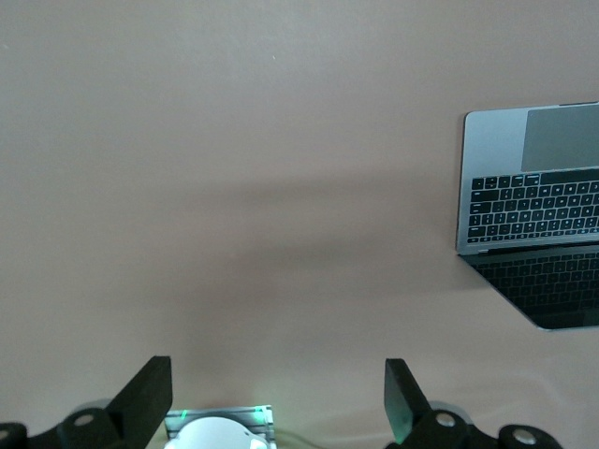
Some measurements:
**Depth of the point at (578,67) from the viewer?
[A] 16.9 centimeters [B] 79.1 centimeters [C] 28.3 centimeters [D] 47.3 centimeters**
[D]

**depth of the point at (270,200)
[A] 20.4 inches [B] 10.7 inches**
[A]

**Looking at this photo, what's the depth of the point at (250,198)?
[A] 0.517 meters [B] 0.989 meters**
[A]

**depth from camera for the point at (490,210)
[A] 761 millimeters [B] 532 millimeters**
[B]

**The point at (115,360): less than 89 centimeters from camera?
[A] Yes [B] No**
[A]

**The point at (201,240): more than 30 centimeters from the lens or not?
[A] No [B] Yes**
[B]

